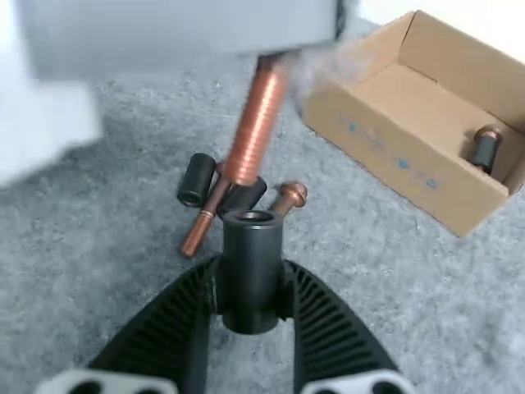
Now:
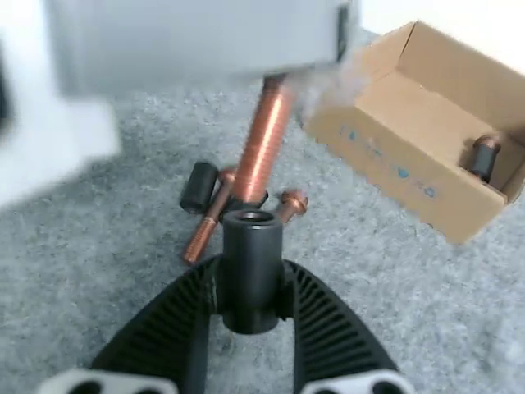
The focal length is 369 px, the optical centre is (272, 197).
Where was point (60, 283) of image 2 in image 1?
[55, 277]
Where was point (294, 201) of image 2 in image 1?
[293, 193]
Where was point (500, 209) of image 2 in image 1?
[502, 201]
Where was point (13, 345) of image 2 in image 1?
[8, 341]
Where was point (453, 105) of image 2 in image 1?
[454, 96]
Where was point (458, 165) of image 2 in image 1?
[460, 156]
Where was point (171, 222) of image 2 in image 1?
[168, 215]
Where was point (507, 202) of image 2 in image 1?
[508, 194]
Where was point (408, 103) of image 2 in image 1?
[408, 93]
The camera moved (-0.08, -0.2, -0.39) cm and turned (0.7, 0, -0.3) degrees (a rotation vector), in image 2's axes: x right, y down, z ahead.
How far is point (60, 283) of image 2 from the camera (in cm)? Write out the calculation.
Same point in image 1: (55, 277)
Lens distortion: small
Corrected for the turn = (55, 277) rotated by (-0.7, 0, 0.3) degrees = (54, 281)
Shift in x = 54 - 60 = -6 px, too small to triangulate
Depth by eye ~ 20.9 cm
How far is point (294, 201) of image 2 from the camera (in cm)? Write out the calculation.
Same point in image 1: (293, 193)
Lens distortion: small
Corrected for the turn = (293, 193) rotated by (-0.7, 0, 0.3) degrees = (293, 198)
Shift in y = 198 - 201 = -3 px, too small to triangulate
Depth by eye ~ 25.0 cm
